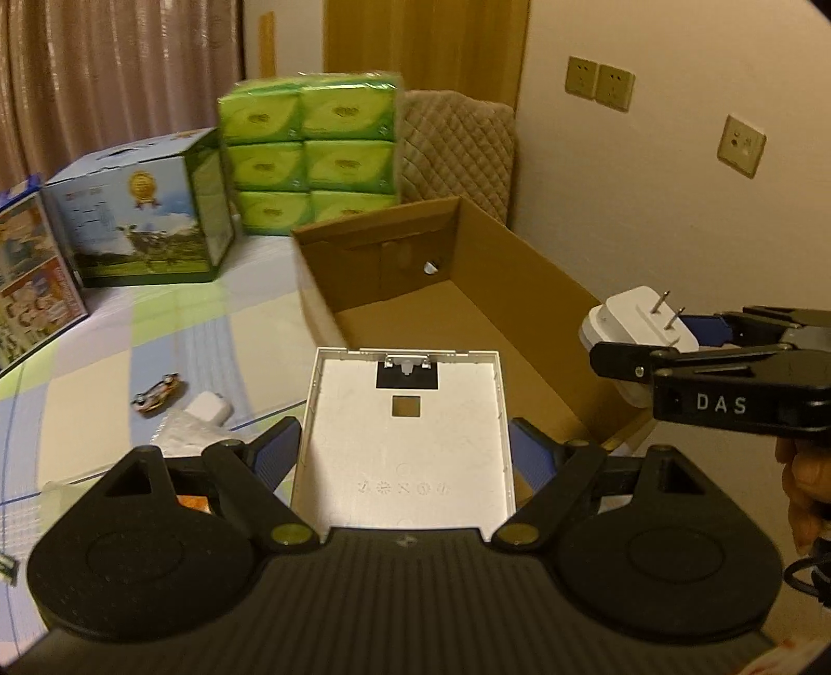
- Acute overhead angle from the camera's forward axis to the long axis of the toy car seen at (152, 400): 34°
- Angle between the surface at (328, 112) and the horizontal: 89°
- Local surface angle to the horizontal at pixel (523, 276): 88°
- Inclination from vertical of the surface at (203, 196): 0°
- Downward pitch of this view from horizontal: 45°
